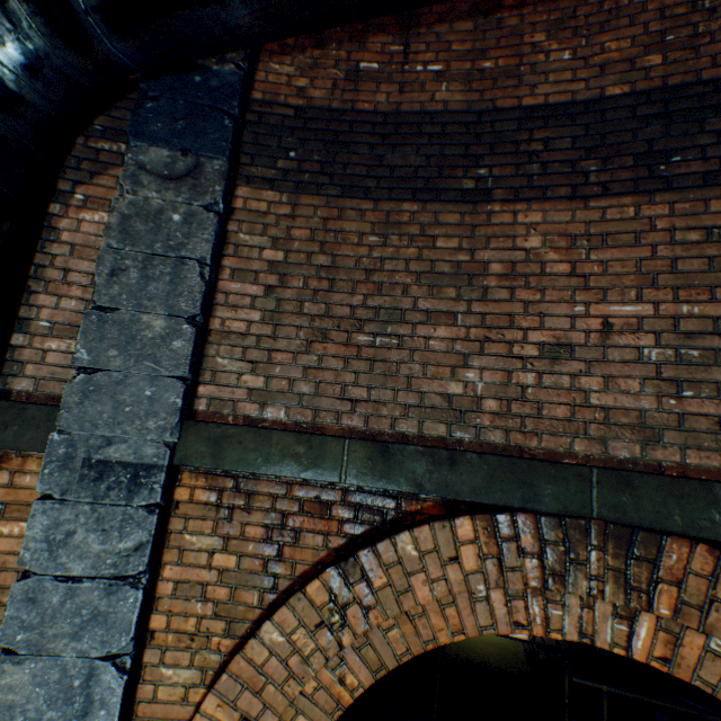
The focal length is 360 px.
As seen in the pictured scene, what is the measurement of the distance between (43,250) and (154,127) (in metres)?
1.11

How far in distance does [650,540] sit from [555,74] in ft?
10.0

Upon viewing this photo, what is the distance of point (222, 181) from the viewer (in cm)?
245

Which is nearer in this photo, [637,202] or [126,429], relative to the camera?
[126,429]

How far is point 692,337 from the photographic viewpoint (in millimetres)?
2035

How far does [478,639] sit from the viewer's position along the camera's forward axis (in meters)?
9.56

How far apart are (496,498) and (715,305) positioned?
1644mm

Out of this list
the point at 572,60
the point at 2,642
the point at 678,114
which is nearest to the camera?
the point at 2,642

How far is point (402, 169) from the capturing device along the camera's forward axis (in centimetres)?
266

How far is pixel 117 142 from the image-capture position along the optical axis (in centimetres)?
260

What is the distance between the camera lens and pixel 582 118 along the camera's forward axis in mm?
2480

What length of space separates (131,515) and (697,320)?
341cm

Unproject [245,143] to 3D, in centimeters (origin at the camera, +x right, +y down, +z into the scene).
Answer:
(-87, -164, 272)

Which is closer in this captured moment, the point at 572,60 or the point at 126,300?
the point at 126,300

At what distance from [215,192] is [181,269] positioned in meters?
0.59

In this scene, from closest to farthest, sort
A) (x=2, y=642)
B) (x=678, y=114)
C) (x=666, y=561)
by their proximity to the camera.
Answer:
1. (x=666, y=561)
2. (x=2, y=642)
3. (x=678, y=114)

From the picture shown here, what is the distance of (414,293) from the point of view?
247 centimetres

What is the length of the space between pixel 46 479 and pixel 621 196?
3.86m

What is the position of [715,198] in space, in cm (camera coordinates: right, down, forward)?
(210, -96, 213)

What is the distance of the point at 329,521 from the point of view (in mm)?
2254

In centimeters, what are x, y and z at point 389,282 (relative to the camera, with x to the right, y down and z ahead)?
(20, -54, 251)

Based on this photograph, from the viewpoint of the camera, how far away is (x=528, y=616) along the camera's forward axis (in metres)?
2.01

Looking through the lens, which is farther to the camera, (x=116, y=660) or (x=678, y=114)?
(x=678, y=114)
